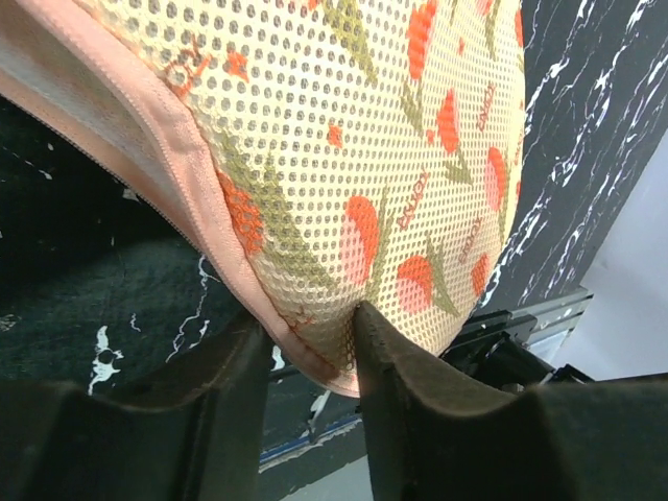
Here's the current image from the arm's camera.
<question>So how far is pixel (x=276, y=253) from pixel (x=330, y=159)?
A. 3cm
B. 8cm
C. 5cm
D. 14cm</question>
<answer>A</answer>
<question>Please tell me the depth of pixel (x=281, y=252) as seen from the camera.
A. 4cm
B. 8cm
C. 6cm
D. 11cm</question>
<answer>D</answer>
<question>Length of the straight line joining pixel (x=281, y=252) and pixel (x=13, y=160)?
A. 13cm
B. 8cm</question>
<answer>B</answer>
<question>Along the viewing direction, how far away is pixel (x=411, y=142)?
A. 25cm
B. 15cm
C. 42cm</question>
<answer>B</answer>
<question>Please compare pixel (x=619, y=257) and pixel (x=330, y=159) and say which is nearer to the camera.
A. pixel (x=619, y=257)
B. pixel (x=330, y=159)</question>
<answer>B</answer>
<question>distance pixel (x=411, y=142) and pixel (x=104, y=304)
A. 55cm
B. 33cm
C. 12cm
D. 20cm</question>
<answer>C</answer>
